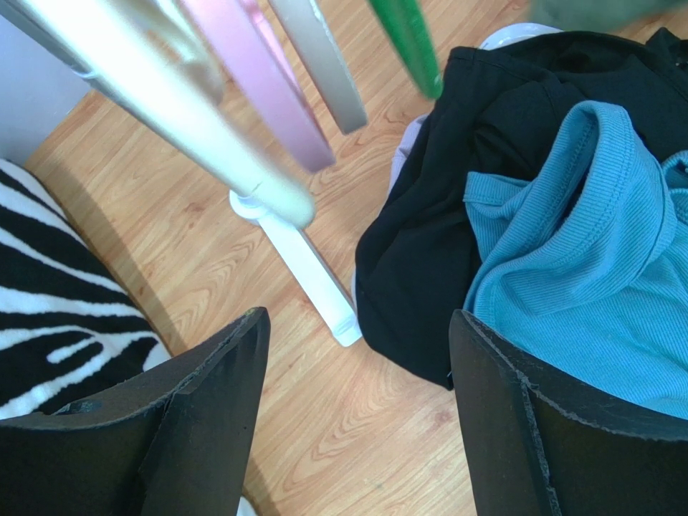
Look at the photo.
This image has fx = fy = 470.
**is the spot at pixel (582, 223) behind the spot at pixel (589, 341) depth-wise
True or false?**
false

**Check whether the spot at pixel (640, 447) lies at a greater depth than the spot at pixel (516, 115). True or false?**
false

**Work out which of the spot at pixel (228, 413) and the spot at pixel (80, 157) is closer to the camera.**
the spot at pixel (228, 413)

